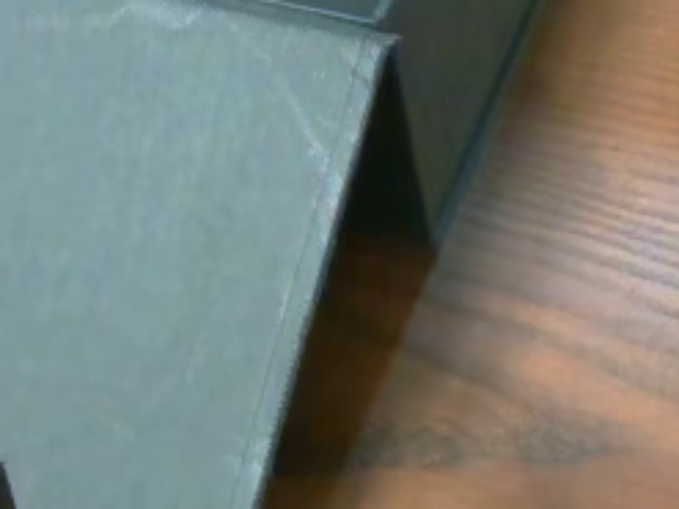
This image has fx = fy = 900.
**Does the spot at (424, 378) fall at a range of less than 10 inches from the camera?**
Yes

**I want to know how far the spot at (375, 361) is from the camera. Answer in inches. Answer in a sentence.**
Seen from the camera, the spot at (375, 361) lies at a depth of 8.2 inches.

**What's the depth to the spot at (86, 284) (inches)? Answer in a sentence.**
The image puts the spot at (86, 284) at a depth of 6.4 inches.

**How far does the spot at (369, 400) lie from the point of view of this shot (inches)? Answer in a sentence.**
The spot at (369, 400) is at a depth of 8.1 inches.

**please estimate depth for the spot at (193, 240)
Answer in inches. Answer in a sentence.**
The distance from the camera to the spot at (193, 240) is 6.2 inches.

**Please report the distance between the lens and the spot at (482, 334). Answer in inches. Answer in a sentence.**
The depth of the spot at (482, 334) is 8.2 inches.

